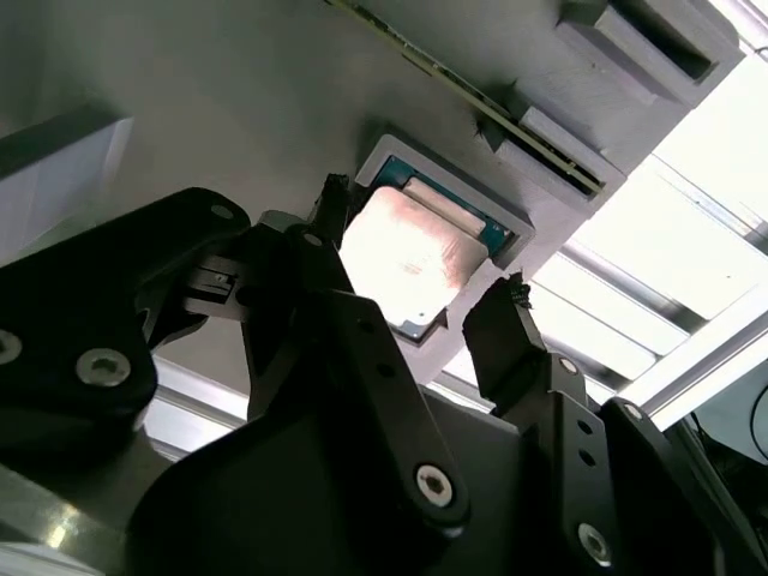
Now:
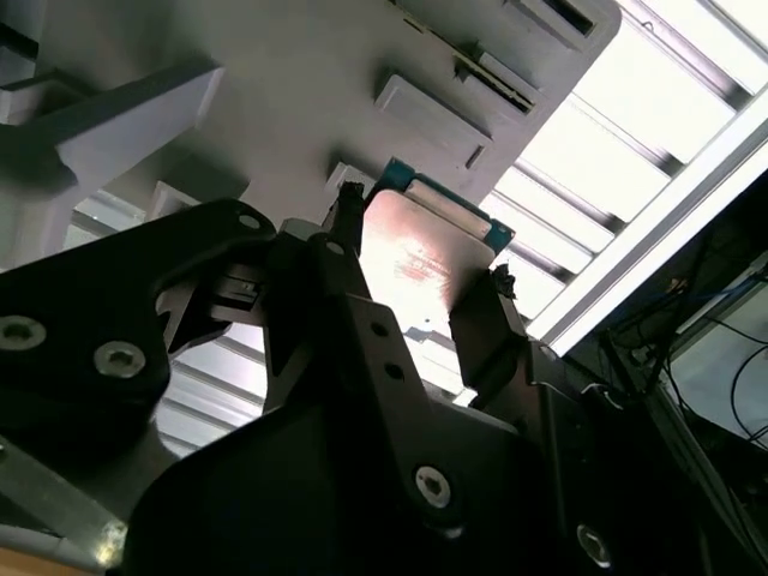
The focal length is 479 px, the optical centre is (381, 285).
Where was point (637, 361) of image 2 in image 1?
hidden
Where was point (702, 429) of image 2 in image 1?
[718, 453]
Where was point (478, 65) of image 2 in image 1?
[518, 126]
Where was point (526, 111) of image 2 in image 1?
[590, 194]
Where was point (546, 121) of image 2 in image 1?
[613, 195]
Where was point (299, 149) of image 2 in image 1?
hidden
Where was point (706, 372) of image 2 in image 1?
[724, 396]
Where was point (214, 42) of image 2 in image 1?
[114, 82]
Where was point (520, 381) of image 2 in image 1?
on the gripper
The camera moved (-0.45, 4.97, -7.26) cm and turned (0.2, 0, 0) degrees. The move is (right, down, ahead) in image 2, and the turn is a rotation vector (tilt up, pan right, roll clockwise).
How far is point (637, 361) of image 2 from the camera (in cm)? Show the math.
In image 1: hidden, so can't triangulate
Estimated depth ≈ 129.1 cm
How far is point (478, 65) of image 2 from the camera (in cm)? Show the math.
In image 1: (518, 126)
Lens distortion: small
Without the rotation = (518, 126) rotated by (-0.2, 0, 0) degrees = (518, 128)
Parallax in y = 128 − 65 = 63 px
Pixels from centre = 128 − 285 = -157 px
Depth = (focal length × move down − pixels from centre × move ahead) ÷ parallax = (479 × 4.97 − (-157) × (-7.26)) ÷ 63 = (2380.63 − 1139.82) ÷ 63 = 1240.81 ÷ 63 = 19.7 cm
